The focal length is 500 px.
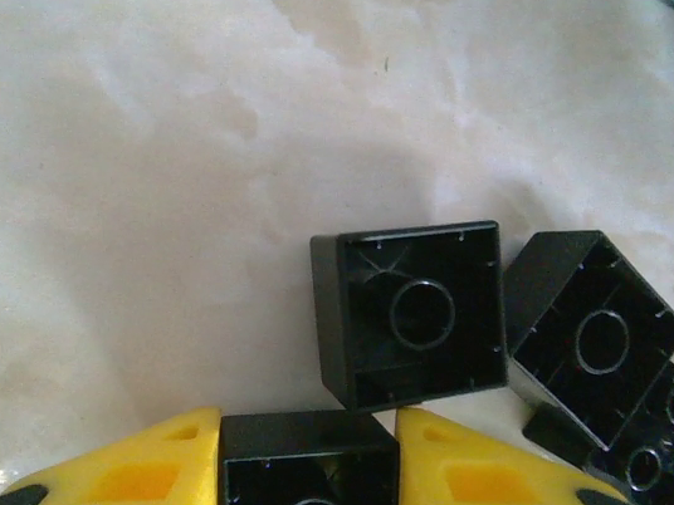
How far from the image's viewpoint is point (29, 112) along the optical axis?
9.0 cm

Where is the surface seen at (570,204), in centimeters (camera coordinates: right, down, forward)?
(5.8, -1.2, 12.7)

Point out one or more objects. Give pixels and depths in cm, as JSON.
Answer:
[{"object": "black lego", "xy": [309, 469], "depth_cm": 8.5}]

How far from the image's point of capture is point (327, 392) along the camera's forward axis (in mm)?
109

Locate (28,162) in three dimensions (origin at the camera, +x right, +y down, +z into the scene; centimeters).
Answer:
(-5.9, -1.7, 9.0)

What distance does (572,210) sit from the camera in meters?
0.127

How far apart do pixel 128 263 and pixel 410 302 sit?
5.5 centimetres

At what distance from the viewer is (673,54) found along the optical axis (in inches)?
5.32

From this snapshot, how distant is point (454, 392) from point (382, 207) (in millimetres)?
43

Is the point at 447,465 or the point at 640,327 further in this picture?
the point at 640,327

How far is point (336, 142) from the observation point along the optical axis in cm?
10.8

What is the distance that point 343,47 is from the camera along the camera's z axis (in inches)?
4.26

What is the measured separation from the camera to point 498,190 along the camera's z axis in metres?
0.120

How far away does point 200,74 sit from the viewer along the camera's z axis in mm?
99

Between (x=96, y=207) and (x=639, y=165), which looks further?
(x=639, y=165)

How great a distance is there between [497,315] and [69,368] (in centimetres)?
8.3

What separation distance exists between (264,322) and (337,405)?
0.025 m

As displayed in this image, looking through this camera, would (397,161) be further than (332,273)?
Yes
